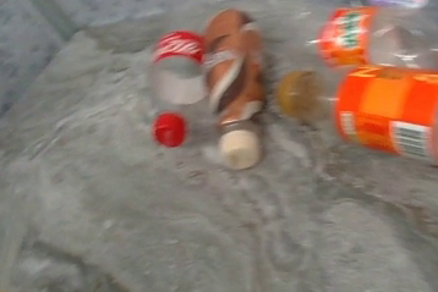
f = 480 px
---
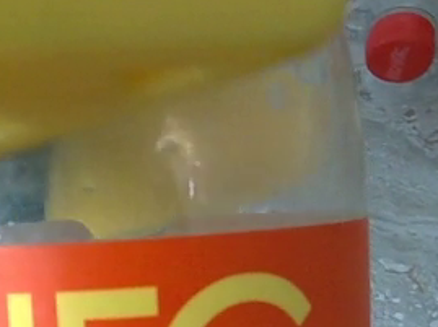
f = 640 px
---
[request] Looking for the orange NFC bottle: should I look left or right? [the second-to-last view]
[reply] right
